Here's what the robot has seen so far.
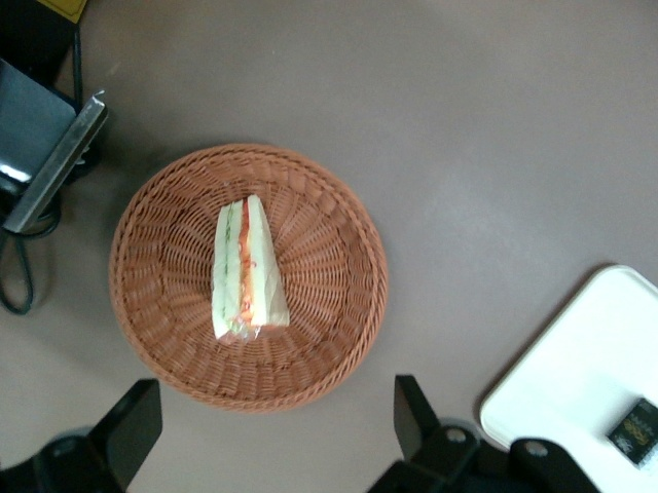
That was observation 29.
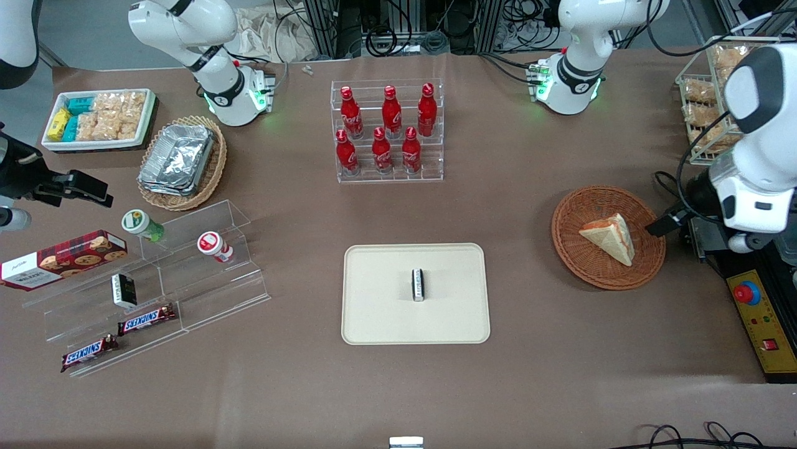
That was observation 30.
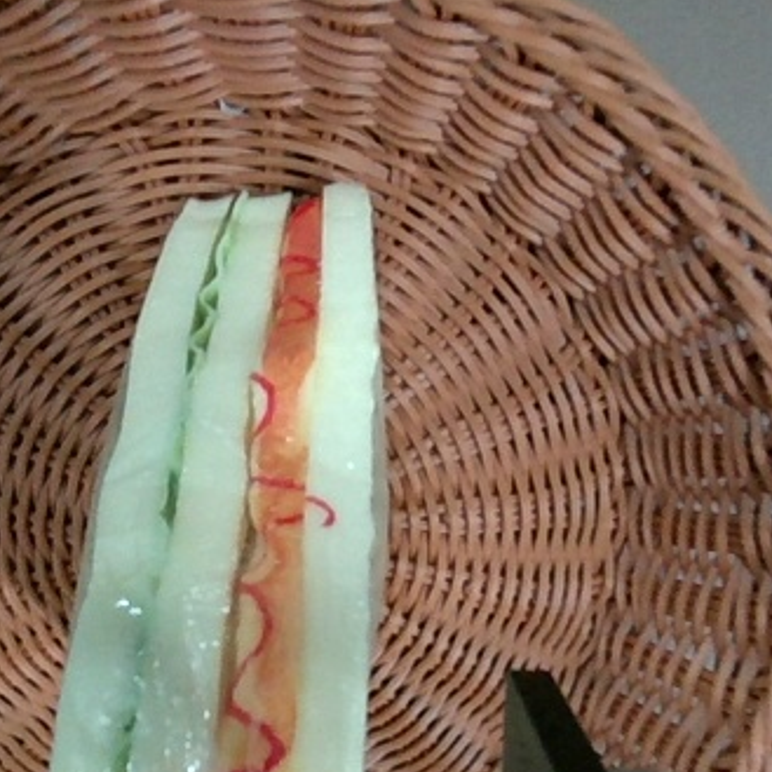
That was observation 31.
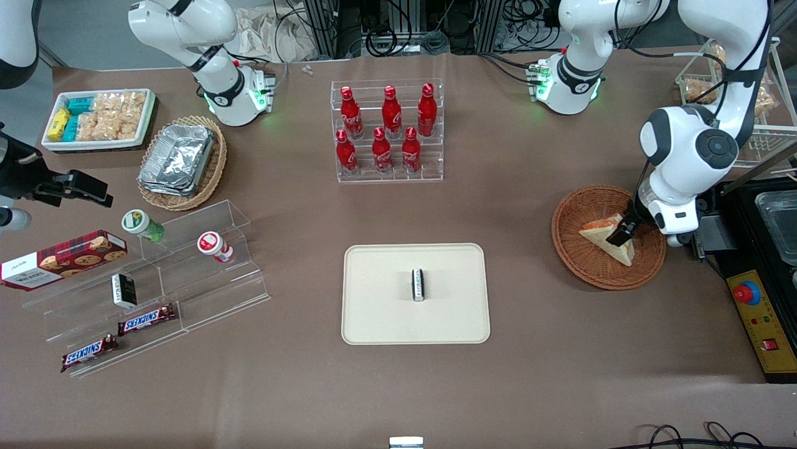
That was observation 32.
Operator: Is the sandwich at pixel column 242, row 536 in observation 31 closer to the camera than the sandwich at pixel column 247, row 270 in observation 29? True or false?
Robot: True.
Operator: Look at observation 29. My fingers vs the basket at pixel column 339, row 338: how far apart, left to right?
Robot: Right by 23 millimetres.
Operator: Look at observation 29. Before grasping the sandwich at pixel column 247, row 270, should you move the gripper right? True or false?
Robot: False.
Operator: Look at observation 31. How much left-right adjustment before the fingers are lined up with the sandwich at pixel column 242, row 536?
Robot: Left by 3 millimetres.
